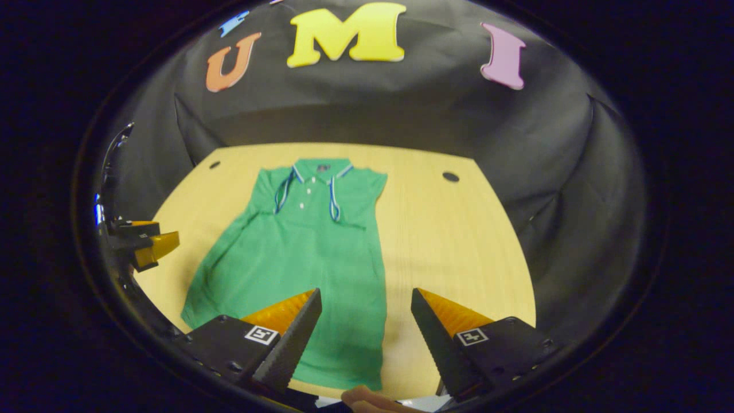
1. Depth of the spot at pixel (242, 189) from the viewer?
Estimated at 41.1 centimeters.
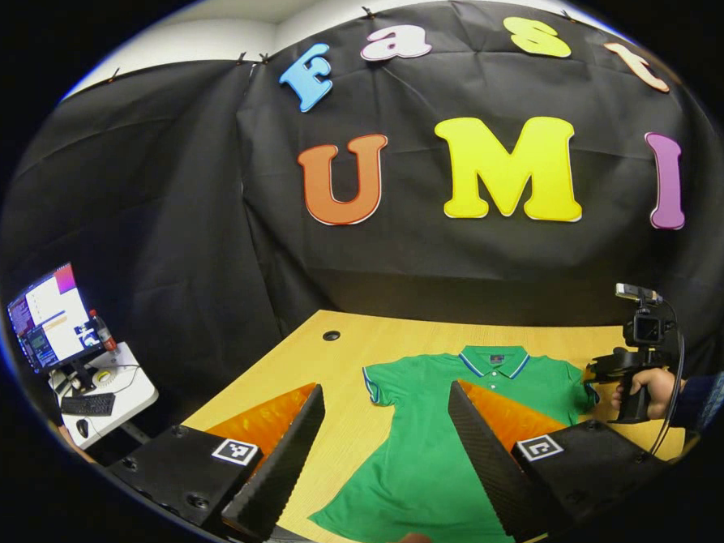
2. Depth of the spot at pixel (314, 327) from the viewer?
Estimated at 77.5 centimeters.
